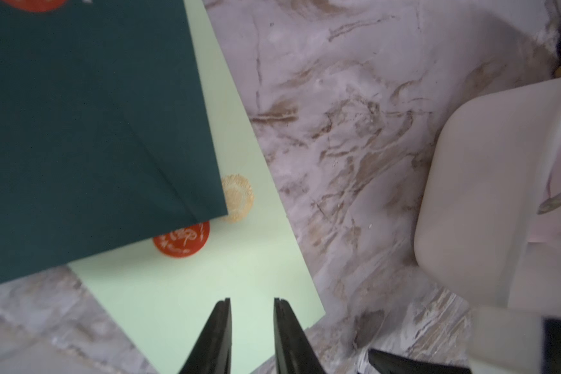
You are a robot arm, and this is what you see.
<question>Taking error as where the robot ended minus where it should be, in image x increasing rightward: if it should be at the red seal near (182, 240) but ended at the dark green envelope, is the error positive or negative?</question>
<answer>negative</answer>
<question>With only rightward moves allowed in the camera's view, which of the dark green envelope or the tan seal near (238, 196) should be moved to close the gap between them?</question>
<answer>the dark green envelope</answer>
